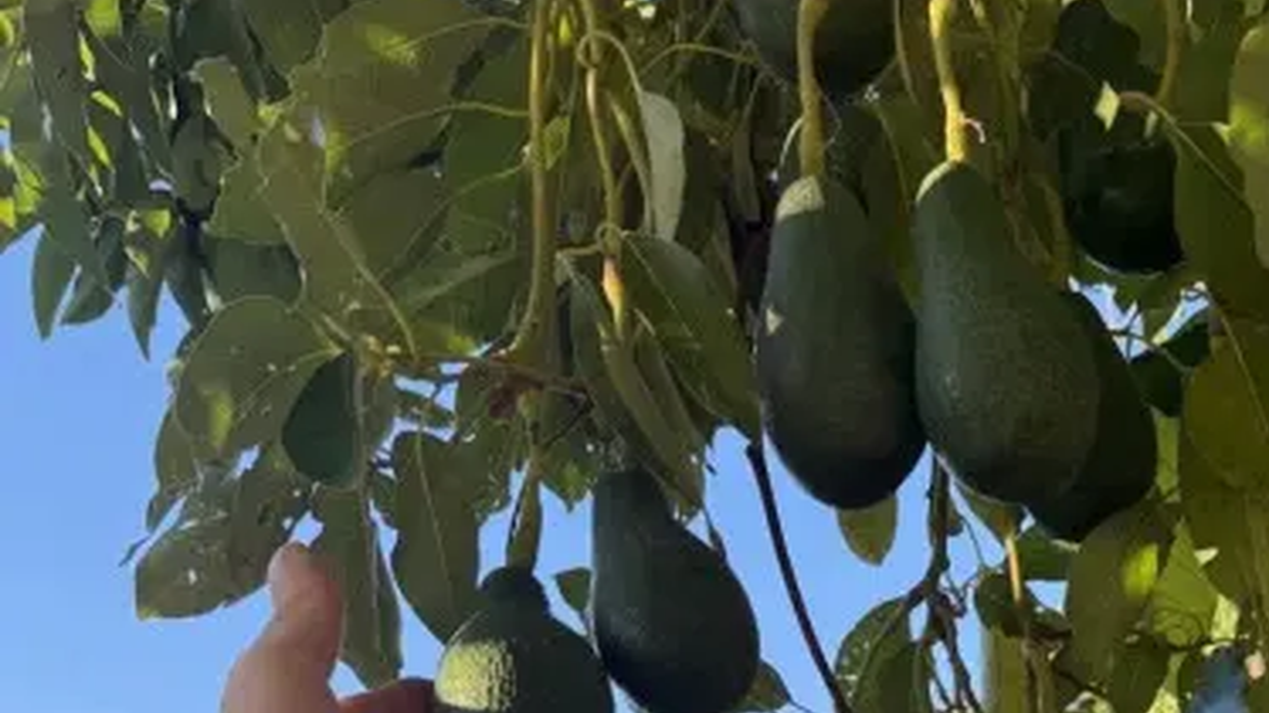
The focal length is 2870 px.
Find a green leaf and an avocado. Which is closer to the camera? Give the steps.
Green leaf: pixel (880, 694), depth ≈ 133.4 cm
Avocado: pixel (995, 351), depth ≈ 93.0 cm
Depths: 93.0 < 133.4
Closer: avocado
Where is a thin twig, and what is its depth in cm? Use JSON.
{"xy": [809, 629], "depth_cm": 119.6}
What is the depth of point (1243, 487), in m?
1.043
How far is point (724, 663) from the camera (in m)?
1.051
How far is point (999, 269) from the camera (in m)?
0.949
